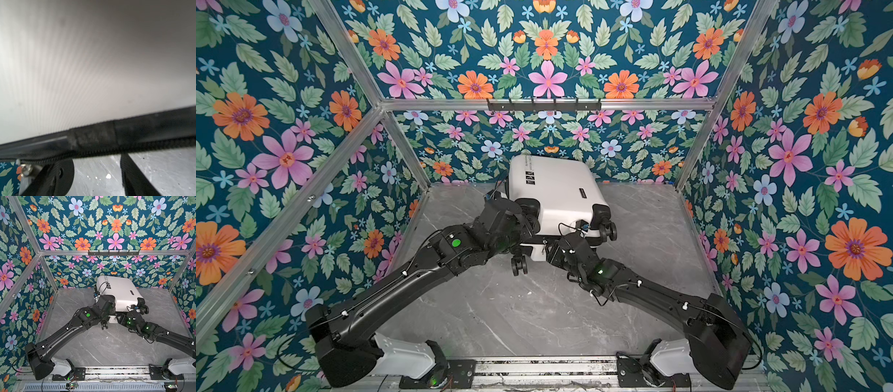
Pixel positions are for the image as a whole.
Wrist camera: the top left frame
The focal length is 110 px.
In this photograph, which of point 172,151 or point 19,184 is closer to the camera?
point 172,151

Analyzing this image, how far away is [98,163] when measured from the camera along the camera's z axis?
0.905 ft

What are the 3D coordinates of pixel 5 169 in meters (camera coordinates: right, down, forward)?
(-0.463, 0.335, 0.521)

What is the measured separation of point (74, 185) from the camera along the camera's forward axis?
0.308 metres

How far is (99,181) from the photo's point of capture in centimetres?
26.6

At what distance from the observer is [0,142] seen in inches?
2.63

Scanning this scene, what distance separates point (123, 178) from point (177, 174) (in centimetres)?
16.2

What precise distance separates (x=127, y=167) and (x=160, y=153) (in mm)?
162

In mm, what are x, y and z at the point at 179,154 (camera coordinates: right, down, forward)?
(131, 87, 194)

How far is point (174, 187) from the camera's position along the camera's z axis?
7.51 inches

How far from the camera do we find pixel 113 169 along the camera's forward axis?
0.251 m

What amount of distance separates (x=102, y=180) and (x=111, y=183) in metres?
0.024

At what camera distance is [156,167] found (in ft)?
0.684

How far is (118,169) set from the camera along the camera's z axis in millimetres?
245

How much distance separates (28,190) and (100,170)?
244mm
